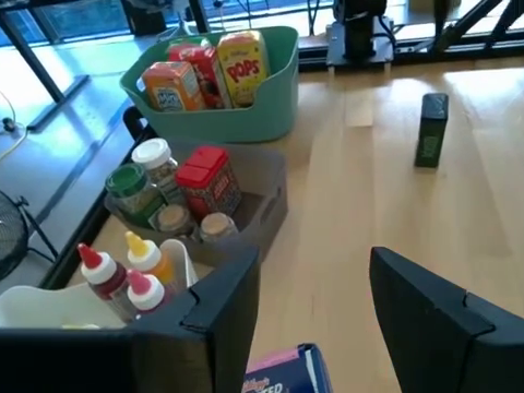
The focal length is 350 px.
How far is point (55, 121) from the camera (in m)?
2.55
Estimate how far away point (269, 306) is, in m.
0.38
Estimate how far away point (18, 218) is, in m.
1.47
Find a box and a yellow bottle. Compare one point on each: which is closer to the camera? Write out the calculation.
Box: at (170, 81), depth ≈ 53.7 cm
Yellow bottle: at (151, 261), depth ≈ 33.1 cm
Depths: 33.1 < 53.7
Answer: yellow bottle
